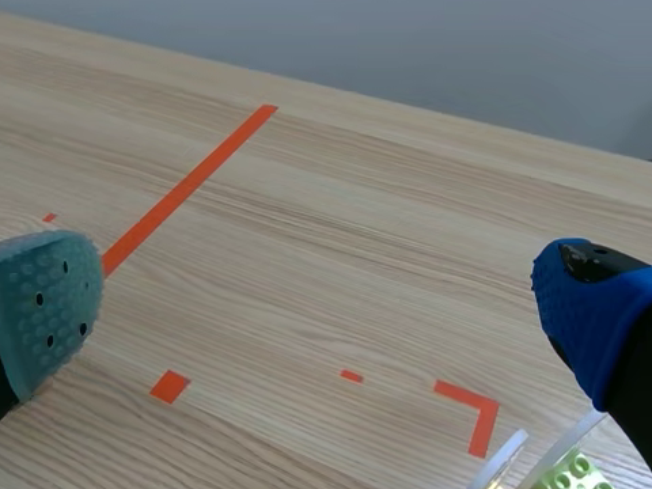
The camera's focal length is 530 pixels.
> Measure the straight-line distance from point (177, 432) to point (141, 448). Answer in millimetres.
22mm
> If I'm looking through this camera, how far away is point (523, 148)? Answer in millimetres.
524mm
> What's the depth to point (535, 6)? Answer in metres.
1.086m
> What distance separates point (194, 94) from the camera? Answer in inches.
24.1in
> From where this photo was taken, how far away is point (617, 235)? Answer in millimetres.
435mm
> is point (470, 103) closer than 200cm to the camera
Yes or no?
yes
